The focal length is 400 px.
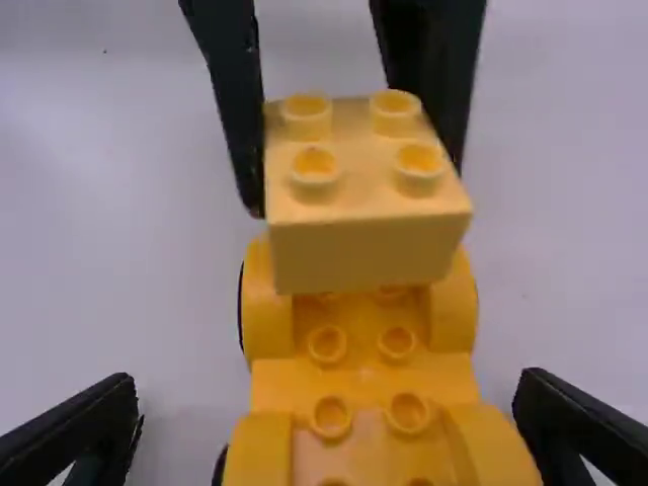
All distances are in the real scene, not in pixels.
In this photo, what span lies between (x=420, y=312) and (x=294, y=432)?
37 millimetres

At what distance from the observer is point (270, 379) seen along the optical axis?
0.271 feet

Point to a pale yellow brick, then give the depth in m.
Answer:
[359,191], 0.064 m

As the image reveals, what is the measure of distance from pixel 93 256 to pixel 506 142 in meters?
0.18

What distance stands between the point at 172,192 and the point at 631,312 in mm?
168

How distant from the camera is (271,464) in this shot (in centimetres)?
6.6

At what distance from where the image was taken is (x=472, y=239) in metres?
0.14

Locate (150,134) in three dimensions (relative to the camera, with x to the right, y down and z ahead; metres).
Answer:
(-0.081, -0.052, 0.182)

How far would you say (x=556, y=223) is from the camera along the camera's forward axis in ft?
0.49

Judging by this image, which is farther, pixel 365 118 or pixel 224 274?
pixel 224 274

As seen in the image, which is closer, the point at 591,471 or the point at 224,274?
the point at 591,471

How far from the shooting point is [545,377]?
84 millimetres

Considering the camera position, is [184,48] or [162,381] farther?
[184,48]

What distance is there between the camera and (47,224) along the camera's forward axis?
14.8 cm

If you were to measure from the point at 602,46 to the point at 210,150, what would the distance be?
9.63 inches

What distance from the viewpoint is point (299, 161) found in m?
0.07

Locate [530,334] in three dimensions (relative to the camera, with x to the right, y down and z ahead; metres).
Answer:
(0.063, 0.027, 0.122)

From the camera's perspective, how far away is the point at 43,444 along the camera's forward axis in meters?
0.07
